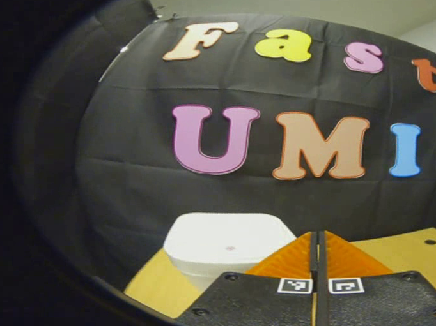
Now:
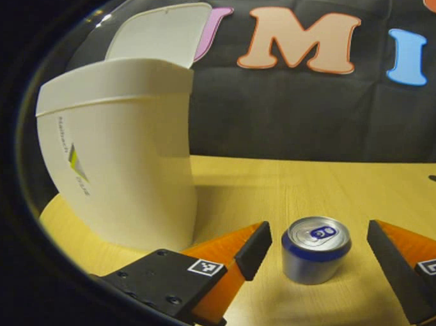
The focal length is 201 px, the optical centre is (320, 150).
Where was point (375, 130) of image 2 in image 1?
[382, 214]
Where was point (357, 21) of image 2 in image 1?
[366, 123]
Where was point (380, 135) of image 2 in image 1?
[386, 217]
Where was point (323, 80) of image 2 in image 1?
[342, 183]
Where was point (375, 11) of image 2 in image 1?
[379, 106]
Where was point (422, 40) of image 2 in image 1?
[417, 130]
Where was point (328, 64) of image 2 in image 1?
[345, 171]
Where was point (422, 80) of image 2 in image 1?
[417, 169]
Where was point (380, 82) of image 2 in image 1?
[385, 179]
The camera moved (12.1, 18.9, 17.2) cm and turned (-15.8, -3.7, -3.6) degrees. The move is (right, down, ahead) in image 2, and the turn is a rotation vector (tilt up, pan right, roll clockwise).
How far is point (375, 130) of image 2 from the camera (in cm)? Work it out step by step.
Same point in image 1: (382, 214)
Lens distortion: too large to triangulate
Depth by eye ≈ 68.8 cm
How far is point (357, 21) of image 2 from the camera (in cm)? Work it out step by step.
Same point in image 1: (366, 123)
Lens distortion: too large to triangulate
Depth by eye ≈ 53.3 cm
